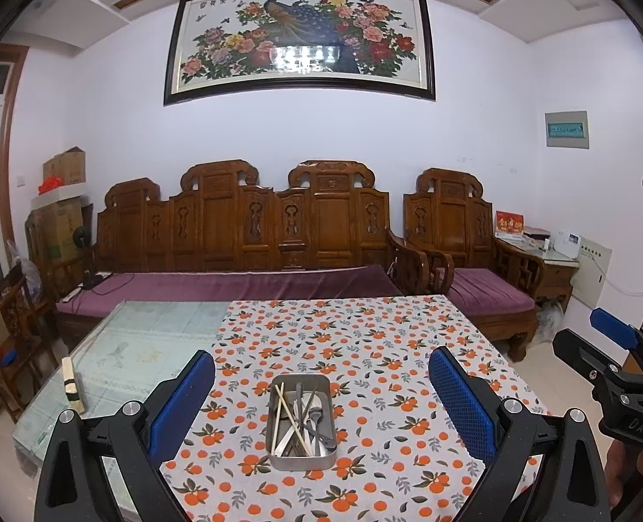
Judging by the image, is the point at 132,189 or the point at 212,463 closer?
the point at 212,463

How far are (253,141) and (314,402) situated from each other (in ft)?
4.949

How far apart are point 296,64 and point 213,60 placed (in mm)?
563

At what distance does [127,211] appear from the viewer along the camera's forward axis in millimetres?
1512

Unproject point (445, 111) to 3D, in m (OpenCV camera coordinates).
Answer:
(0.842, -1.031, 1.476)

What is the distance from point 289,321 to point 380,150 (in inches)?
48.81

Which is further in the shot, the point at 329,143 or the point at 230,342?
the point at 329,143

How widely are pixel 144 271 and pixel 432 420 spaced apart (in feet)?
6.051

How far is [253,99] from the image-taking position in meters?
1.426

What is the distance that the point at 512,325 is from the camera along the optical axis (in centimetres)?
113.2

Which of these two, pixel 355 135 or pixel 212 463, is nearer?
pixel 212 463

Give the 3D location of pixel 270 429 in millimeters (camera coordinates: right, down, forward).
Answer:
(-96, 313, 421)

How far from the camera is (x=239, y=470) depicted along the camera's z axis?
0.345 meters

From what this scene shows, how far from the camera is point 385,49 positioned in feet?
4.335

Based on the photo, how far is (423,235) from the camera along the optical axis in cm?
163.6

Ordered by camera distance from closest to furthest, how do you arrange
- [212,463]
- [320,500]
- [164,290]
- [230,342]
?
[320,500]
[212,463]
[230,342]
[164,290]

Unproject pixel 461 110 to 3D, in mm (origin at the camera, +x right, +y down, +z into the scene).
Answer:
(972, -1067, 1469)

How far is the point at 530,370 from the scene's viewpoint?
114.5 cm

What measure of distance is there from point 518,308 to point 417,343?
2.738 ft

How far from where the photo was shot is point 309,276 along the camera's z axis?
147.1cm

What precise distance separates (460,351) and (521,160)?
5.960 ft

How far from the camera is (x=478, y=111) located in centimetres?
146.5

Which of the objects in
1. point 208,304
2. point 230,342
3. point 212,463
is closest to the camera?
point 212,463
